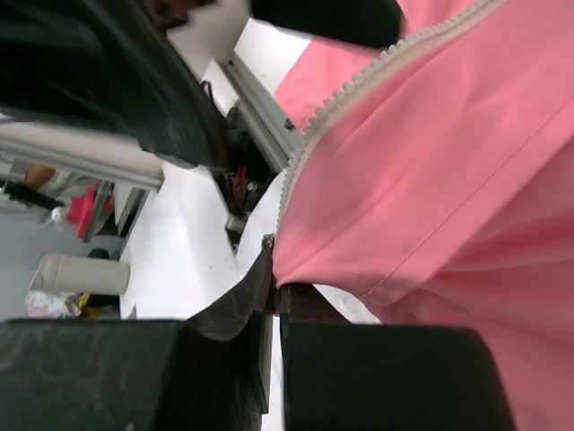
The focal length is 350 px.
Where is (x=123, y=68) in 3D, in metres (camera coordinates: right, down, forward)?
(-0.039, -0.033, 0.079)

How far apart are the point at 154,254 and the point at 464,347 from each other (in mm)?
786

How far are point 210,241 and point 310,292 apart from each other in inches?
18.84

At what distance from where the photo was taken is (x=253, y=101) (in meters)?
0.556

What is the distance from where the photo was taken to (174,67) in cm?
7.6

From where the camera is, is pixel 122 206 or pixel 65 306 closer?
pixel 122 206

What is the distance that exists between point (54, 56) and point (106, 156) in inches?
28.44

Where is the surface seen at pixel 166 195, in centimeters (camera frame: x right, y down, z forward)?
(-28.1, -3.8, 76.7)

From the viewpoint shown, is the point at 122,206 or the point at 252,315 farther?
the point at 122,206

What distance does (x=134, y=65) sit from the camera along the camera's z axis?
0.076 metres

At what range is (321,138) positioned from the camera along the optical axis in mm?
114

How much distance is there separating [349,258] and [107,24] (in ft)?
0.264

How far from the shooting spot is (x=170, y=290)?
637 millimetres

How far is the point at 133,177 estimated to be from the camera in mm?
772

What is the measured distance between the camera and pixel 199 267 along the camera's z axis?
56.6 cm

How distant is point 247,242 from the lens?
463 mm

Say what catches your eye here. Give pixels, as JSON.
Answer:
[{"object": "white zipper teeth", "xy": [345, 90]}]

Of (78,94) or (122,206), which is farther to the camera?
(122,206)
